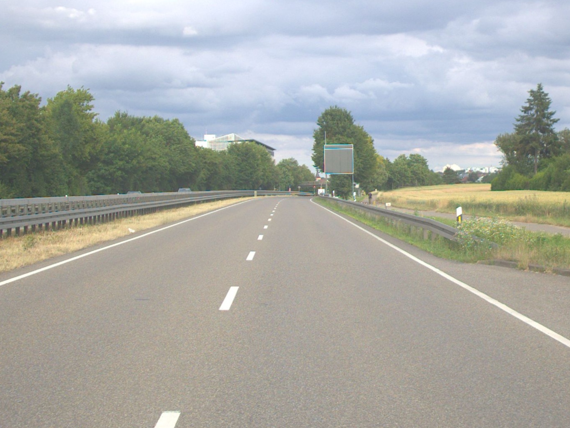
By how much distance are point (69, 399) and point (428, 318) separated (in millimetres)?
7217

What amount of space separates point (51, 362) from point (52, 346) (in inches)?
47.5

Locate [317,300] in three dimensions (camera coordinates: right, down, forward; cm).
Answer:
(43, 116, 1925)

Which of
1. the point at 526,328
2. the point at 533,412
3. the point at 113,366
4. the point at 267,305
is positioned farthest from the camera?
the point at 267,305

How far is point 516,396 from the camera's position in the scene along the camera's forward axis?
421 inches

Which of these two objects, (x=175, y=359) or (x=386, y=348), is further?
(x=386, y=348)

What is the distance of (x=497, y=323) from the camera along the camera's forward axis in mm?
16280

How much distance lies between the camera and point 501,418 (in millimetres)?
9655

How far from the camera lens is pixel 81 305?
1843 centimetres

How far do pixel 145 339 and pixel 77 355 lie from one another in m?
1.64

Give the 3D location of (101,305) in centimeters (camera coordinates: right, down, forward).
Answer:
(-234, 115, 1831)

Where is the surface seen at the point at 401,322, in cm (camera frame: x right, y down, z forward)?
(132, 123, 1624)

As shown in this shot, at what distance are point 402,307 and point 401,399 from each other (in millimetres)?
7824

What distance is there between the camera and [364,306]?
18403 mm

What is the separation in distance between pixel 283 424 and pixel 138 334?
5.64 meters

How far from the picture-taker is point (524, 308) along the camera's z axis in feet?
59.2

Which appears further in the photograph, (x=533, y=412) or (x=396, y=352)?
(x=396, y=352)

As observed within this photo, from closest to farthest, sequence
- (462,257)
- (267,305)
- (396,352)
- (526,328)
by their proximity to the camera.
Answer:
(396,352) < (526,328) < (267,305) < (462,257)

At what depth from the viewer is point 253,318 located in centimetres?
1676

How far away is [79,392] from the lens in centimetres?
1073

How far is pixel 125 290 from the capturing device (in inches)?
818

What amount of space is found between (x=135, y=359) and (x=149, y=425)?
346cm

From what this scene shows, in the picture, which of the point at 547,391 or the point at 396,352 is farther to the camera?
the point at 396,352
